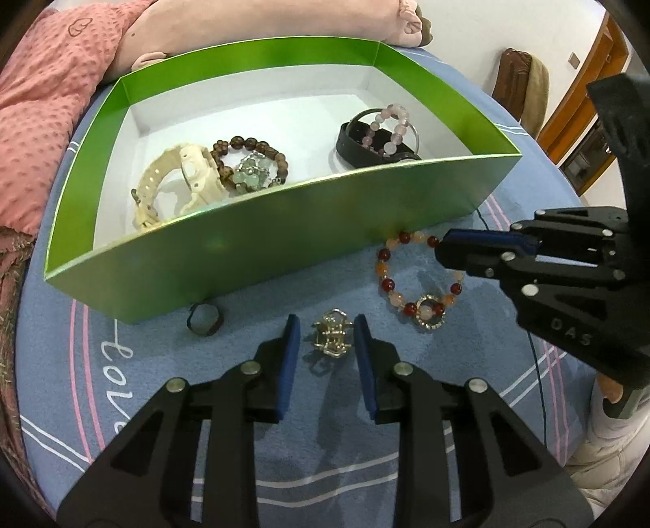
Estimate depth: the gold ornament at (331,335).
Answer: Looks like 0.115 m.
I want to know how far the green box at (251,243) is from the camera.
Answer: Close to 0.098 m.
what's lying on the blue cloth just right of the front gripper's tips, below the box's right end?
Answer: a beaded bracelet
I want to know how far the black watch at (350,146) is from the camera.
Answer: Roughly 0.166 m.
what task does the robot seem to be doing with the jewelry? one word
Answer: sorting
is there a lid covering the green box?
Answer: no, it's open
